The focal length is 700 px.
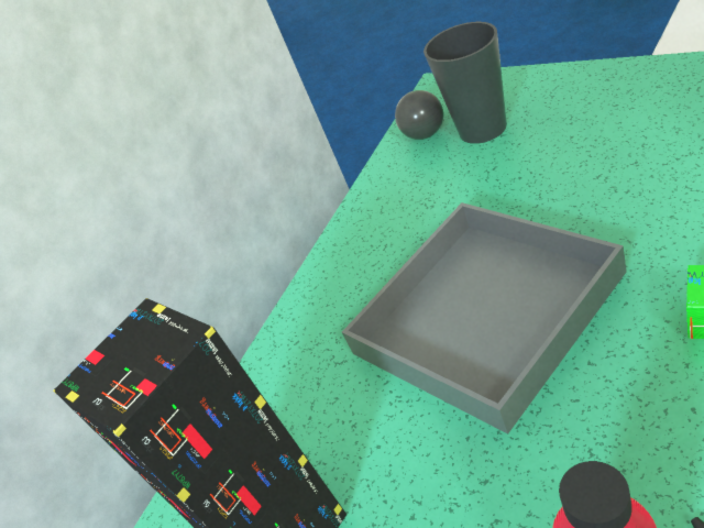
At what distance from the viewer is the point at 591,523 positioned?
302mm

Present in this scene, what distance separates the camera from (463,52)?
775 mm

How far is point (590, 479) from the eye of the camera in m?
0.316

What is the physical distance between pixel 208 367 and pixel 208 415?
2.8 centimetres

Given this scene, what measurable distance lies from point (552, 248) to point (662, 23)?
1.978 metres

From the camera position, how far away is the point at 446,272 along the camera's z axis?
651mm

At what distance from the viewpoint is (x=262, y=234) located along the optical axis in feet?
3.318

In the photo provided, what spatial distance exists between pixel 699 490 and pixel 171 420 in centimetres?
32.6

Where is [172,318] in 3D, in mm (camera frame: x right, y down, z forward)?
(-101, 31, 392)

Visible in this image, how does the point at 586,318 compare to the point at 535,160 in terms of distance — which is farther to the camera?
the point at 535,160

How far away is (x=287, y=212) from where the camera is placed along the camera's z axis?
1059 millimetres

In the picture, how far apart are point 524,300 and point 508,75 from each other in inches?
15.13

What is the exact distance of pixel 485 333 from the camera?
0.582 m

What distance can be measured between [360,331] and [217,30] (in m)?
0.499

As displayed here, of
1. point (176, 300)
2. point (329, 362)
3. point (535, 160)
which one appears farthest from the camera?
point (176, 300)

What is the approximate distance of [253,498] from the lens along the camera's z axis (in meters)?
0.429

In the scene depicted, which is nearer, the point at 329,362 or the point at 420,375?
the point at 420,375

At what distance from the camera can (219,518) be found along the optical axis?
410 millimetres

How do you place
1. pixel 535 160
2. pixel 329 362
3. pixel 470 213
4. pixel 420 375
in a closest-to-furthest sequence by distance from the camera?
1. pixel 420 375
2. pixel 329 362
3. pixel 470 213
4. pixel 535 160

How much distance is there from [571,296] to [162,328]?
0.345 metres

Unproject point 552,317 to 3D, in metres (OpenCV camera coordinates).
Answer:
(0.164, 0.044, 0.571)

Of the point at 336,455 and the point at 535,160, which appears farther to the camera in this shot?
the point at 535,160

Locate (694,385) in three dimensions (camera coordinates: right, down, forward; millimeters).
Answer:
(240, 85, 490)
